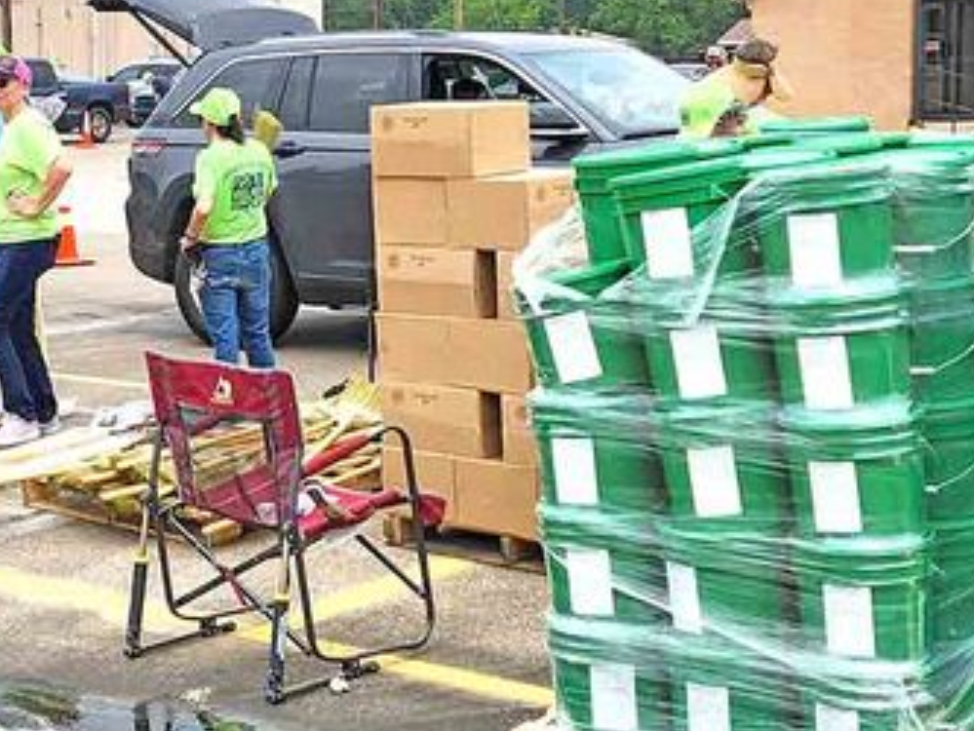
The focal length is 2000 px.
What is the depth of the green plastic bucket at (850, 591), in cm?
457.4
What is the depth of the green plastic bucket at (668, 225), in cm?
480.9
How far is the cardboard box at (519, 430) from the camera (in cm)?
689.8
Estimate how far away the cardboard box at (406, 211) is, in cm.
719.9
